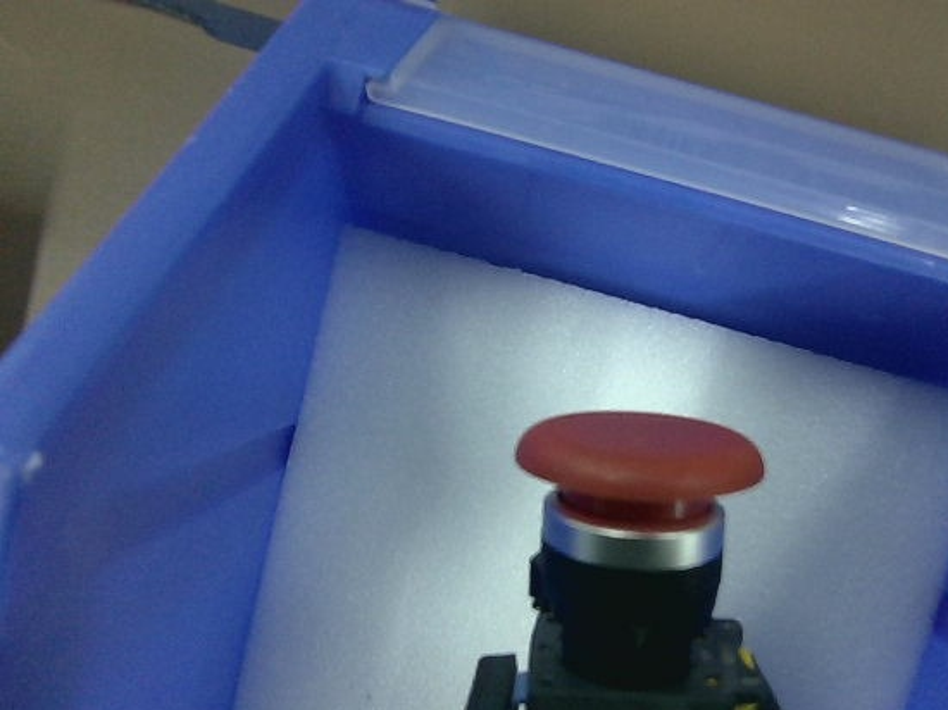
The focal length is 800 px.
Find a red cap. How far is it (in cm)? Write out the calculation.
Location: (623, 466)
Edge pixels: (520, 463), (763, 476)
Apparent size = sqrt((763 - 520)**2 + (476 - 463)**2) = 243 px
Actual size ~ 4.1 cm
Depth = focal length * actual size / apparent size = 800 * 4.1 / 243 = 13.5 cm
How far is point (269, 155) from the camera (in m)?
0.14
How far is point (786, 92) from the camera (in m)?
0.23
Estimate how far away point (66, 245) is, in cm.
23.0
